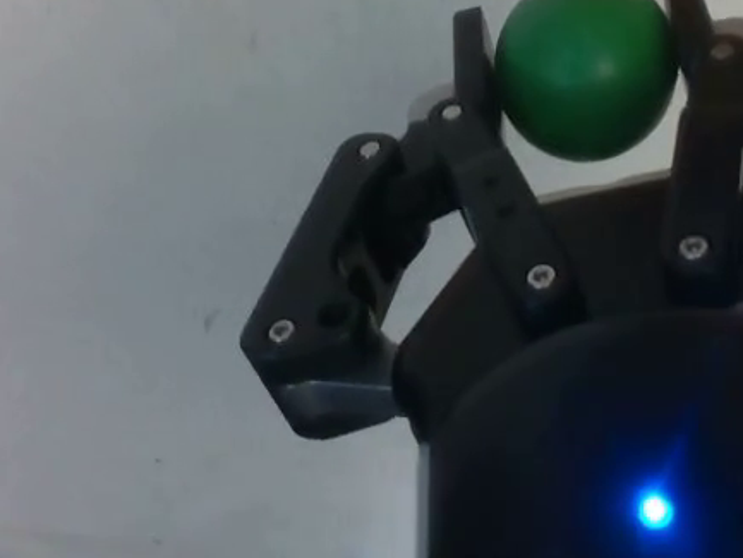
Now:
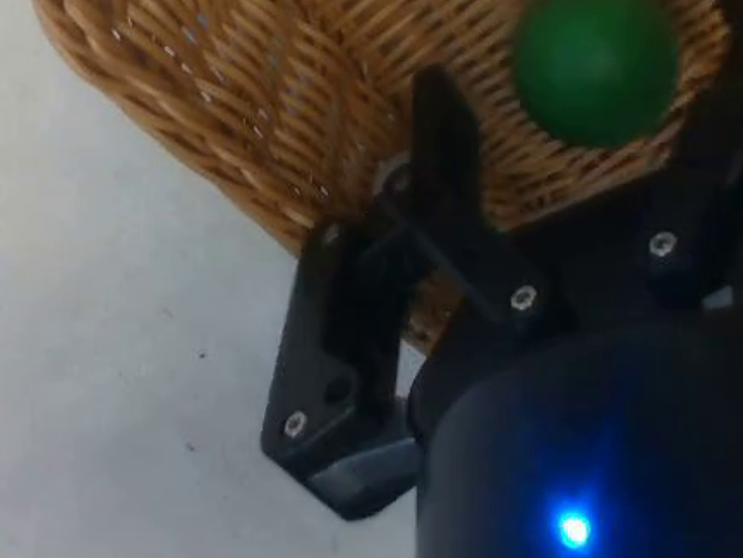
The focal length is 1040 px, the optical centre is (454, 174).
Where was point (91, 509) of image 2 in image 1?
out of view
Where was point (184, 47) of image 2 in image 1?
out of view
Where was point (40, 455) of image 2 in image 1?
out of view
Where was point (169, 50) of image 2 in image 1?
out of view
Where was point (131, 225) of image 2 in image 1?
out of view
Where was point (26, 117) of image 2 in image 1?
out of view
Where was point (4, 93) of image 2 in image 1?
out of view
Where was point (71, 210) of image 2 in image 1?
out of view
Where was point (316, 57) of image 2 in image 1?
out of view
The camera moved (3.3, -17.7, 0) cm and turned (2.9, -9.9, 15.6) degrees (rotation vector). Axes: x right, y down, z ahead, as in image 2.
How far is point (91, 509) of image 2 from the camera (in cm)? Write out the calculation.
Match in image 1: out of view, so can't triangulate
Depth ≈ 42.7 cm
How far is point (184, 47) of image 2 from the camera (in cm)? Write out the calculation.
Match in image 1: out of view, so can't triangulate
Depth ≈ 24.3 cm
